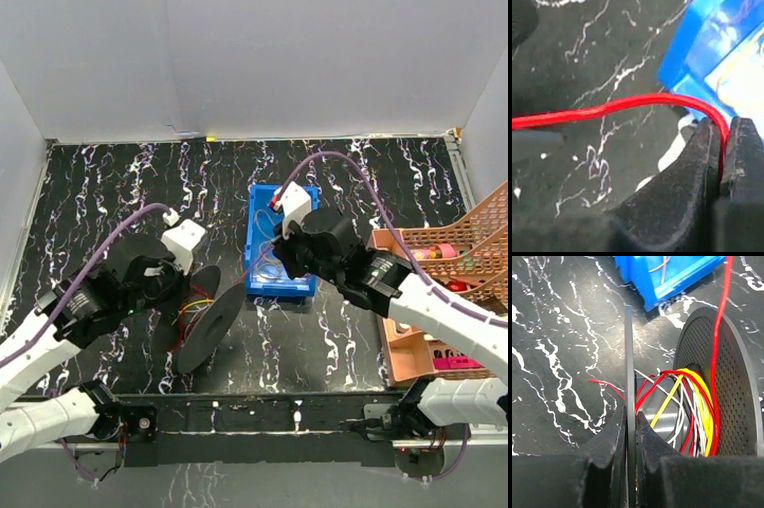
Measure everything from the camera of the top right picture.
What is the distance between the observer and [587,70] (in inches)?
14.63

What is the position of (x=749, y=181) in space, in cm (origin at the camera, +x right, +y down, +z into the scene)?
(2.0, 1.0, 9.6)

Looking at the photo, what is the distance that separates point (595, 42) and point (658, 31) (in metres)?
0.04

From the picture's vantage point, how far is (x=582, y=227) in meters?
0.04

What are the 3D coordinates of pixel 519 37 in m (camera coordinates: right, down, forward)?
(-0.056, -0.043, 0.269)

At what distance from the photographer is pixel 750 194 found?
0.290 ft

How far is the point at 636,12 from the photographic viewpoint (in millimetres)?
368

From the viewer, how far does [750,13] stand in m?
0.30

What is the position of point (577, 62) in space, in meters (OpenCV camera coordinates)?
(-0.039, -0.044, 0.373)

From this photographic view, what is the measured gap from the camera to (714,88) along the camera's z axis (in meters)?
0.35

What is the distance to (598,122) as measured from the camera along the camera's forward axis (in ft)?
1.20

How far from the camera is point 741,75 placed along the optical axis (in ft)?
1.13

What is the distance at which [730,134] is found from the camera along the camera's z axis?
129 mm

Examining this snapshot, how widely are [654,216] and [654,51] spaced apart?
288 mm
